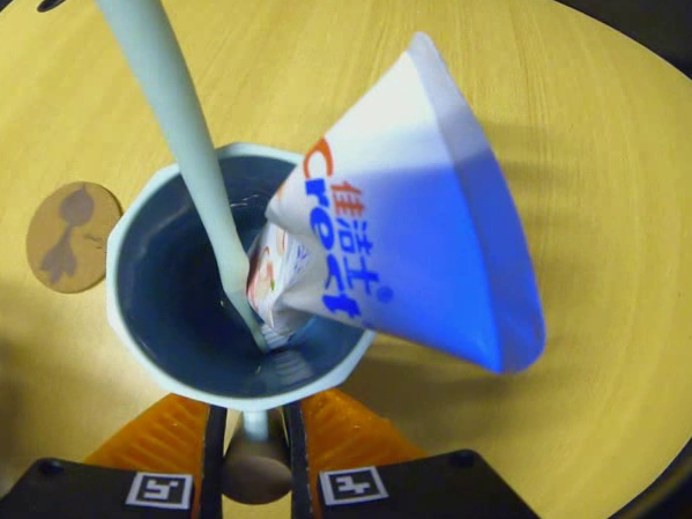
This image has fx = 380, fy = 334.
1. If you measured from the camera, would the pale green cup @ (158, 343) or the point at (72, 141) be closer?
The pale green cup @ (158, 343) is closest.
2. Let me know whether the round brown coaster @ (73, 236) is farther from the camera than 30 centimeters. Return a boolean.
false
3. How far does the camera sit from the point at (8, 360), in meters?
Somewhere near 0.183 meters.
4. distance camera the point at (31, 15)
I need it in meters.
Depth: 0.236 meters.
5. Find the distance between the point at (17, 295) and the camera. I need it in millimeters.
193 millimeters from the camera.
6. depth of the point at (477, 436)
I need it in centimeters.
The camera is 20.9 centimeters from the point at (477, 436).
